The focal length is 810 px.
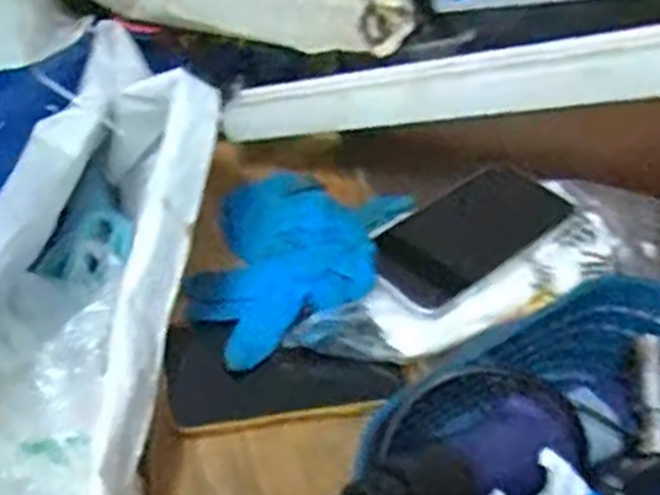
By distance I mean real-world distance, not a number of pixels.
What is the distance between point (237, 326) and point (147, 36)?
0.222 m

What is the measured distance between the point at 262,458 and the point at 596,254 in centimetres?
24.8

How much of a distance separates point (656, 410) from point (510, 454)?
4.05 inches

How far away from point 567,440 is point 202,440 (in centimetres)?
20.1

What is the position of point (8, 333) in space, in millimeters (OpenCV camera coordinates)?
(-204, 55, 487)

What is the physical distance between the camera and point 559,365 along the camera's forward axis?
0.472 meters

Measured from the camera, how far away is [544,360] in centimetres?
47.0

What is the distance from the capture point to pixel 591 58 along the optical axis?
46.4cm

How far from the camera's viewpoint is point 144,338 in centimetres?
39.5

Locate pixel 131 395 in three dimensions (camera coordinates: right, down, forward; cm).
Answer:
(-9.5, 7.1, 37.5)

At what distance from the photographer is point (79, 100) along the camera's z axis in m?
0.482

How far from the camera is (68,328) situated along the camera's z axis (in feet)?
1.528

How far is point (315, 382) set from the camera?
0.510 metres

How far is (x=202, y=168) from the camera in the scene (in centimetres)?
44.2

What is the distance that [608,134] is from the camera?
0.665 m

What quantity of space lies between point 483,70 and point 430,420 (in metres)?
0.207

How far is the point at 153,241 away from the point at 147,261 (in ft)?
0.035

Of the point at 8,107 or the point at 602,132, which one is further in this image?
the point at 602,132

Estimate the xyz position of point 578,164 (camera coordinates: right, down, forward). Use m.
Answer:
(0.192, -0.066, 0.680)
